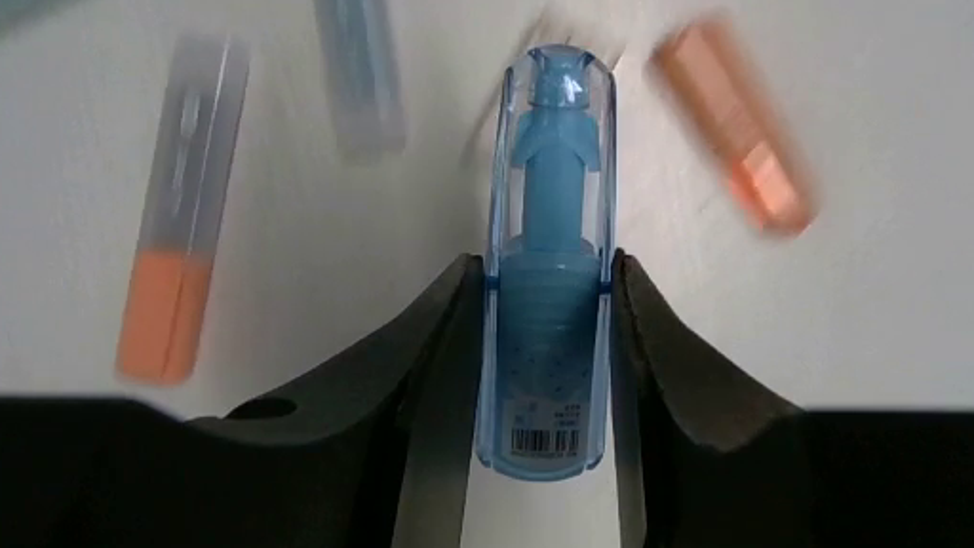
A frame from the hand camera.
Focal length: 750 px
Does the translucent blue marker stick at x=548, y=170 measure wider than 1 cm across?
yes
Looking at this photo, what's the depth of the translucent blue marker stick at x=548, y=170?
138 mm
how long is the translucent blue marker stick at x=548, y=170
83 mm
